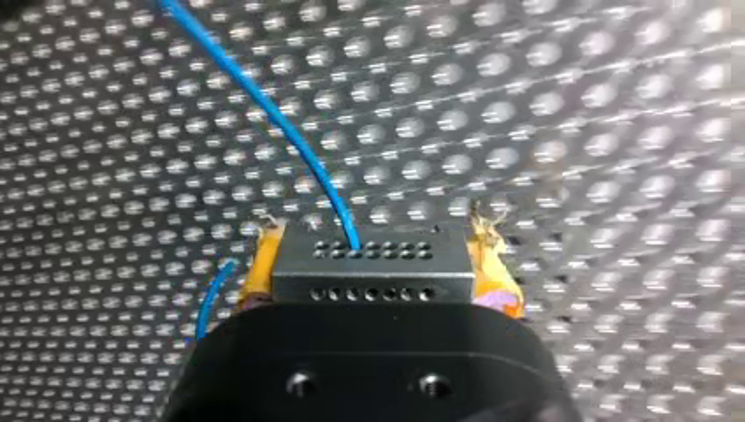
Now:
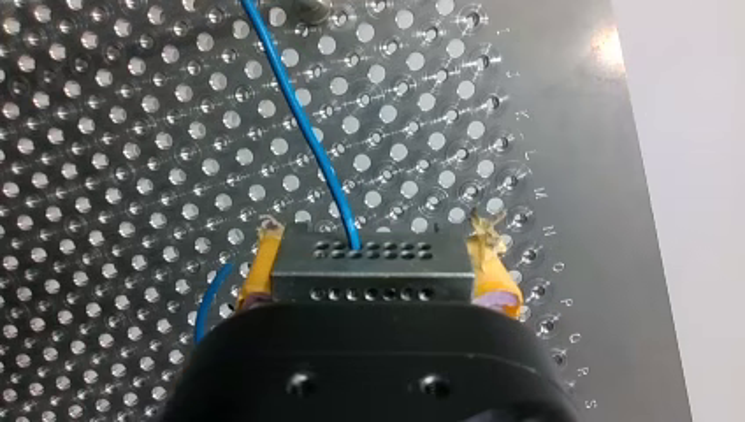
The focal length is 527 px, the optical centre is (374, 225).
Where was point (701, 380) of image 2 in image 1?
out of view
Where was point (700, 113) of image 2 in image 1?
out of view
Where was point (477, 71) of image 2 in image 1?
out of view
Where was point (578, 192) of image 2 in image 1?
out of view
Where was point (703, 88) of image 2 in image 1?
out of view
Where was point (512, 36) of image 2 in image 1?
out of view
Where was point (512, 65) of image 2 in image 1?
out of view
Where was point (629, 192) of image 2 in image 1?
out of view
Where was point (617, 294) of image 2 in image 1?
out of view
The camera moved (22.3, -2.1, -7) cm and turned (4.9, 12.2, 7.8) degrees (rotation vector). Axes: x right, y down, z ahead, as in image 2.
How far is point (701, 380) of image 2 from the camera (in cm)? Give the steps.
Same point in image 1: out of view, so can't triangulate
Depth by eye ≈ 31.6 cm
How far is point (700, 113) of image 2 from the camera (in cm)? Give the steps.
Same point in image 1: out of view, so can't triangulate
Depth by eye ≈ 28.6 cm
